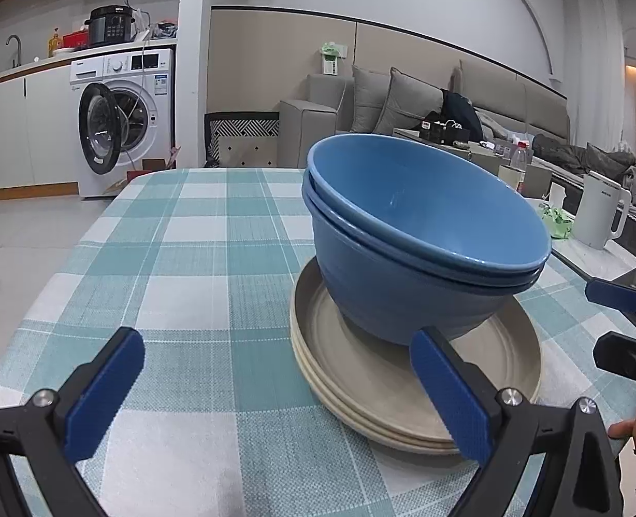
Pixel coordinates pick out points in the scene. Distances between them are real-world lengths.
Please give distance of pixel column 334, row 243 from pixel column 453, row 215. From pixel column 334, row 243 to pixel column 453, row 215 it is 137 mm.
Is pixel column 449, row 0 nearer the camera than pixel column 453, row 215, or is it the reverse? Between pixel column 449, row 0 and pixel column 453, row 215, the one closer to the camera is pixel column 453, row 215.
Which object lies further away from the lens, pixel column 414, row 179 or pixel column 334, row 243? As for pixel column 414, row 179 and pixel column 334, row 243, the farther away is pixel column 414, row 179.
